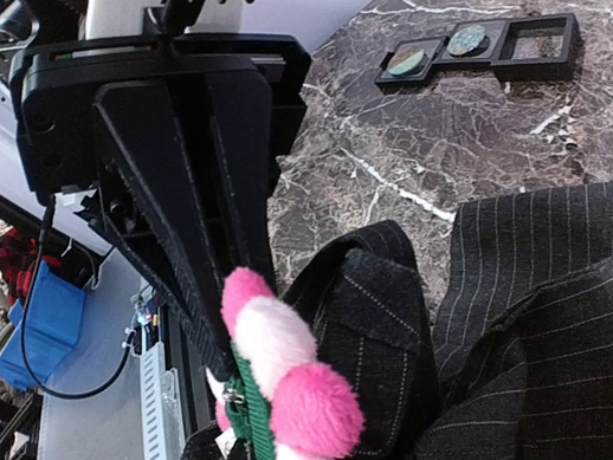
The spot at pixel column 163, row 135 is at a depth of 9.5 cm.
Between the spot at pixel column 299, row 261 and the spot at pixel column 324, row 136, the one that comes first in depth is the spot at pixel column 299, row 261.
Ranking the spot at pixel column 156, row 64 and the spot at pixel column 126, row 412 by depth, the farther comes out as the spot at pixel column 126, row 412.
